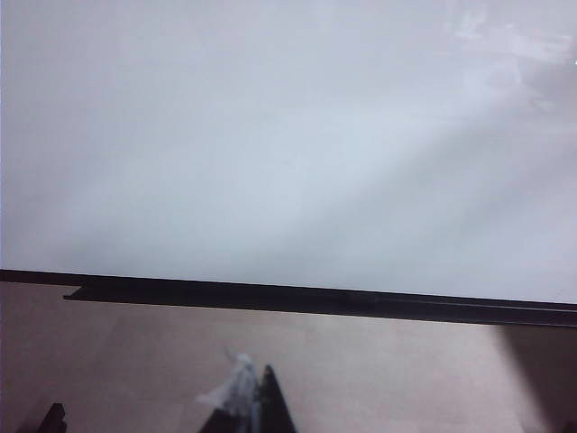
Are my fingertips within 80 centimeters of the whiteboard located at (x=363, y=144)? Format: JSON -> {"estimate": true}
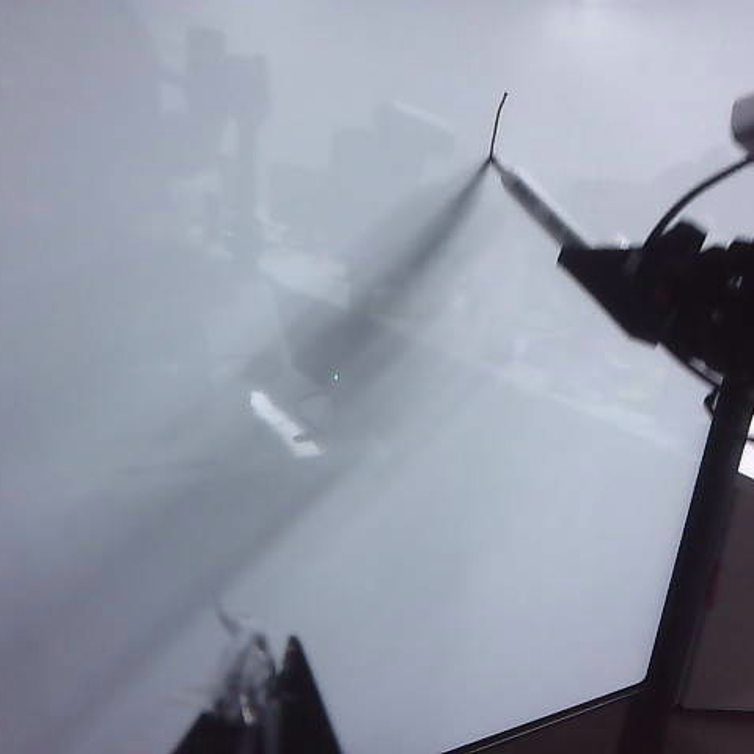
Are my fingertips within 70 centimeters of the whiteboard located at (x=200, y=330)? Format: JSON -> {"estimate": true}
